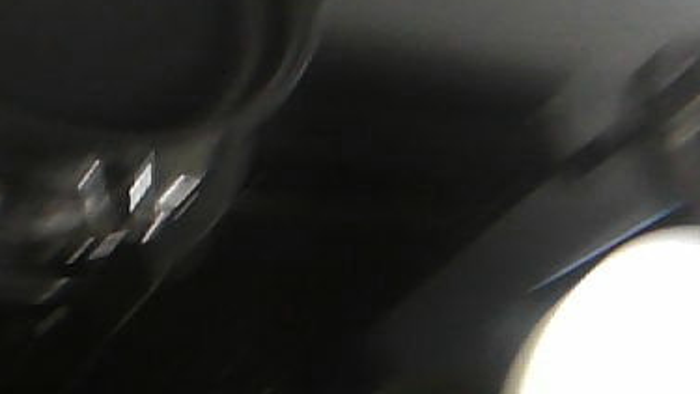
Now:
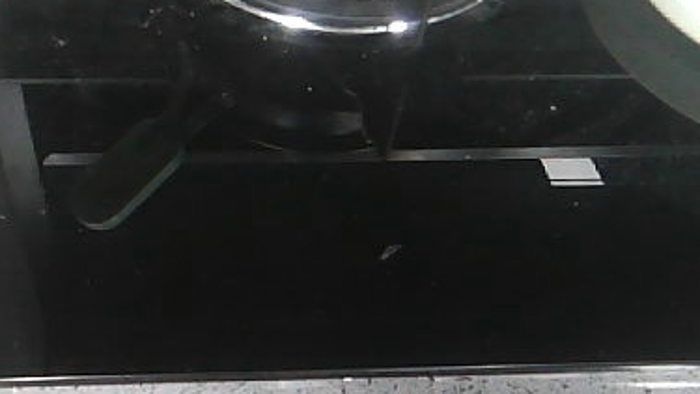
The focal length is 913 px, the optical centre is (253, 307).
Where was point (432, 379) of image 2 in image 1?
out of view
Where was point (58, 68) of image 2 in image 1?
out of view
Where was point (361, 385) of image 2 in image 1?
out of view
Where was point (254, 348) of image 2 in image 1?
out of view
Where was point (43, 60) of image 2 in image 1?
out of view
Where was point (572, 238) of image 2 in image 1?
out of view
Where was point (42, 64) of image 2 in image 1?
out of view
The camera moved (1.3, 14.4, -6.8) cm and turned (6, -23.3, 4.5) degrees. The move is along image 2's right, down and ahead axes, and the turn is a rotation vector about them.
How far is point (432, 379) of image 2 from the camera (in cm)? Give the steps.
Match in image 1: out of view, so can't triangulate
Depth by eye: about 30.0 cm
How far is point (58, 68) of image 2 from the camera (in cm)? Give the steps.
Match in image 1: out of view, so can't triangulate
Depth by eye: about 36.0 cm
